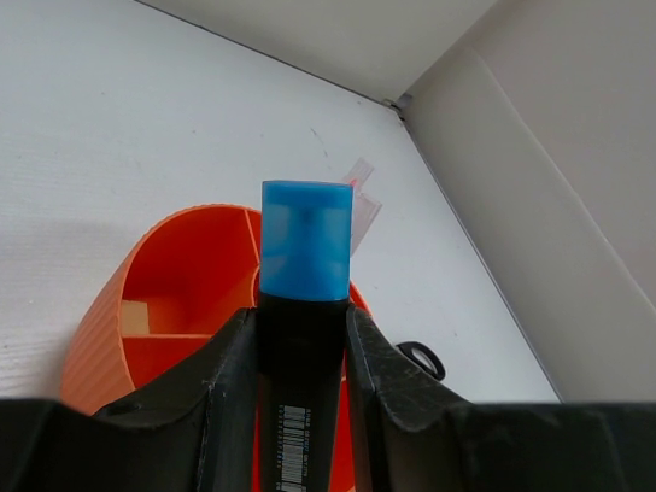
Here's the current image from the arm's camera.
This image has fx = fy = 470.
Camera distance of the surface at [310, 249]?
Approximately 0.129 metres.
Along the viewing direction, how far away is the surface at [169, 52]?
Approximately 0.452 metres.
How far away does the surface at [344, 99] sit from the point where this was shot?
Approximately 0.678 metres.
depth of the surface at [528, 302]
Approximately 0.720 metres.
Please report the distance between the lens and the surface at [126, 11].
Approximately 0.442 metres.
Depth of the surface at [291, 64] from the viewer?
Approximately 0.653 metres.
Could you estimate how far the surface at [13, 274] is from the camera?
Approximately 0.243 metres.
